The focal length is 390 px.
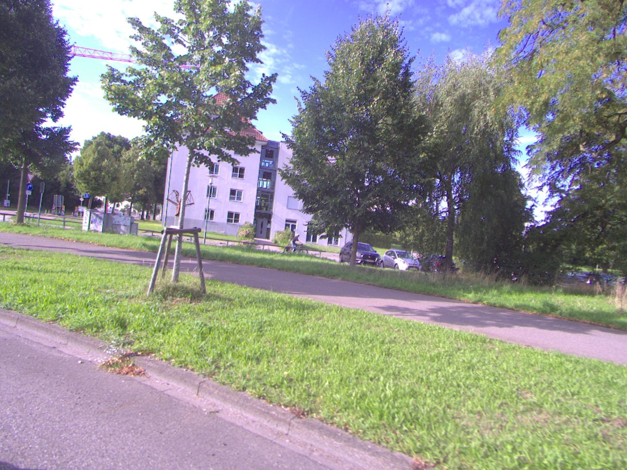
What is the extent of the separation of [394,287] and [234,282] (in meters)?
4.81

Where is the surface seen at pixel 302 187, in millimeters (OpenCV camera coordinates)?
(-416, -1728, 14668)

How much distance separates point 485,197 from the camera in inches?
651

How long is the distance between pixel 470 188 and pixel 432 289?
6.17 m

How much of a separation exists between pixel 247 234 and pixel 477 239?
24.9 meters

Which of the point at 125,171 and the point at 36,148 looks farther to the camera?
the point at 125,171

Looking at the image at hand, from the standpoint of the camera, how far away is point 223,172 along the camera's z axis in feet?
156

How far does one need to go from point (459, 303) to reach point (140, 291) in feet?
25.2

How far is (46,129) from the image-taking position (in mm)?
21276

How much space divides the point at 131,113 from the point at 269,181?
43284 mm

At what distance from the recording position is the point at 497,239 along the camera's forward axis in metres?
18.1

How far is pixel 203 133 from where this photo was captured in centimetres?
703

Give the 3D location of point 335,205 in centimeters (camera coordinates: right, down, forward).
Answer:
(80, -102, 1379)

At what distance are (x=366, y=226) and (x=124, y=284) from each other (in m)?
9.19

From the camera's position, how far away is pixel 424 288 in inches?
451

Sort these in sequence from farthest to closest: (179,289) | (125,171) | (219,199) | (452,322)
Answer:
(125,171) → (219,199) → (452,322) → (179,289)

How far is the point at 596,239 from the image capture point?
20784 mm

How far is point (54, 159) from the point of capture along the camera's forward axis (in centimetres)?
2102

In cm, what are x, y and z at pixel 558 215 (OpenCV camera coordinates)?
(1345, -102, 2079)

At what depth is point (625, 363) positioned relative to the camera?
5.95 metres

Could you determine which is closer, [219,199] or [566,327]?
[566,327]

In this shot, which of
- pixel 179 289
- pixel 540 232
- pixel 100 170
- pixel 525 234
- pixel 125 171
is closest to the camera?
pixel 179 289

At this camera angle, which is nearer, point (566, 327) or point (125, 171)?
point (566, 327)
